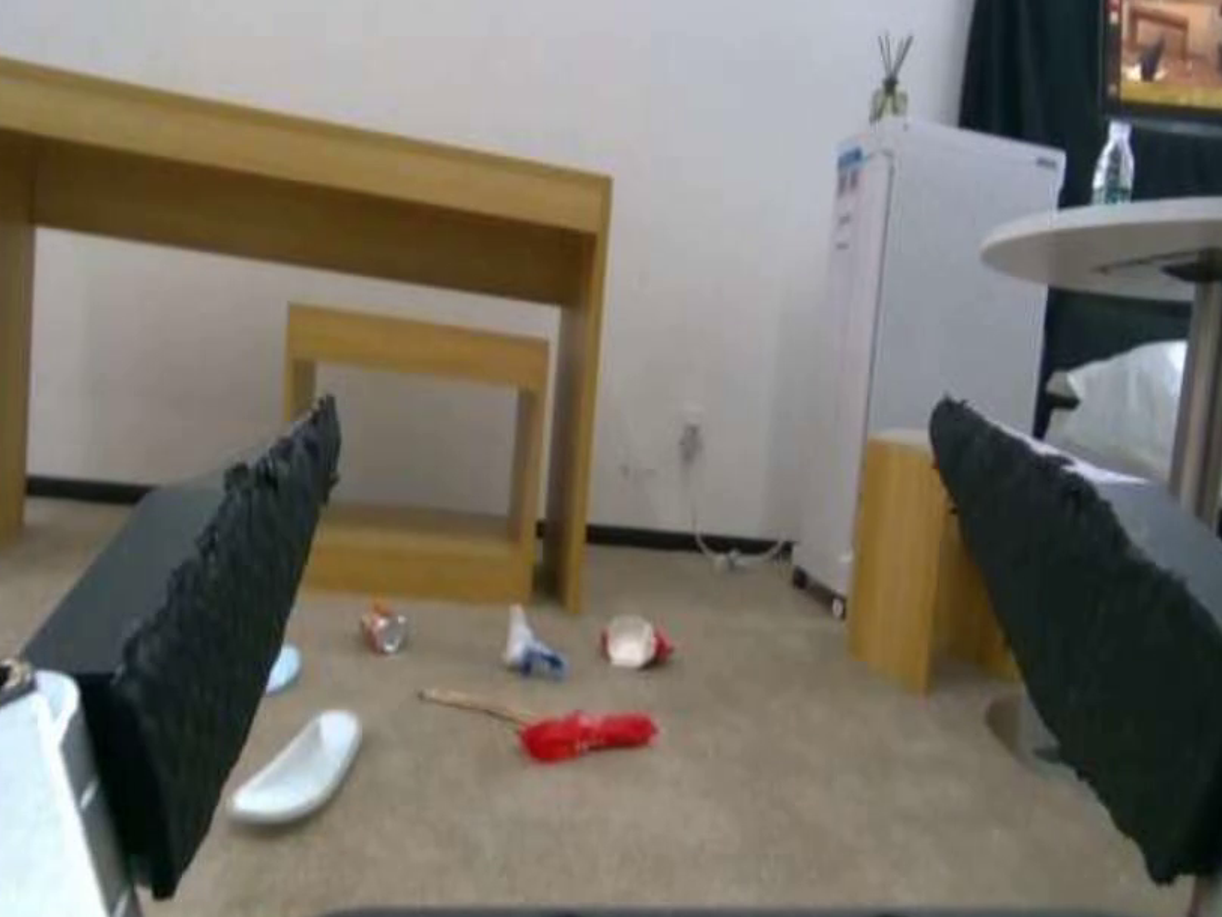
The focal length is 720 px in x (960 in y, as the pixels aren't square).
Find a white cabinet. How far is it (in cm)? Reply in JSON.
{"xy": [916, 345], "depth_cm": 191.1}
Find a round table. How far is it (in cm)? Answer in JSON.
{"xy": [1182, 244], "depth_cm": 114.3}
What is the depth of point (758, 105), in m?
2.406
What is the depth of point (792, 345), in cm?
247.7
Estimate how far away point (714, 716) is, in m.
1.298
